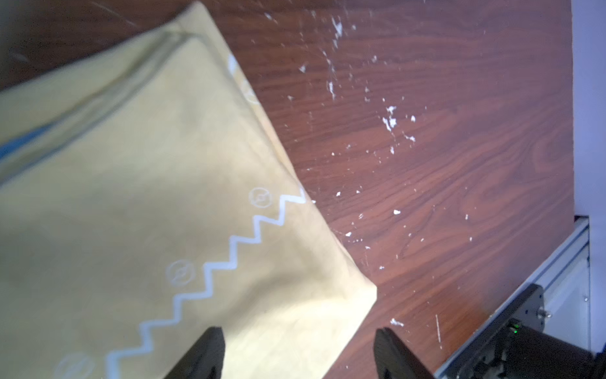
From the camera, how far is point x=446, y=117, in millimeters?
approx. 208 mm
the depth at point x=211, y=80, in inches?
approx. 5 in
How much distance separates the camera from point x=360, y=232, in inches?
approx. 7 in
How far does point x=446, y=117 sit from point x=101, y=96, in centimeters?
approx. 25 cm
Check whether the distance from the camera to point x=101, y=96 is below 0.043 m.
no
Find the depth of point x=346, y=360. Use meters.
approx. 0.16 m
